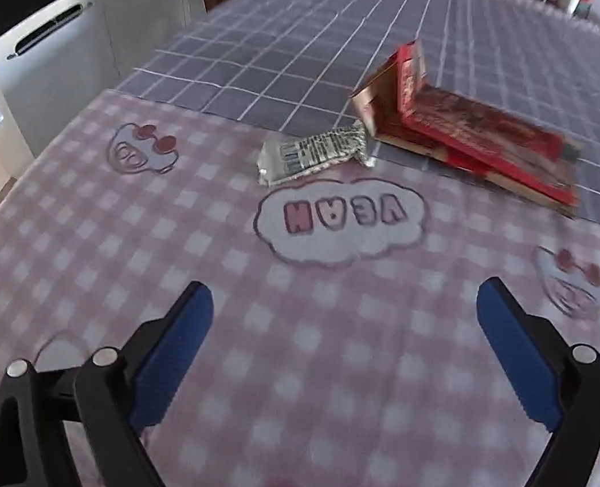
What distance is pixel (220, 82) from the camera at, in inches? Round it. 11
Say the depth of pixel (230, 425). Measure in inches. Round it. 5
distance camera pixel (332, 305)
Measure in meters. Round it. 0.17
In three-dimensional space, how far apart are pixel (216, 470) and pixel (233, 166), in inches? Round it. 7
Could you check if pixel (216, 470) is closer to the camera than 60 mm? no
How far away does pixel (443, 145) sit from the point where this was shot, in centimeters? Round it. 21
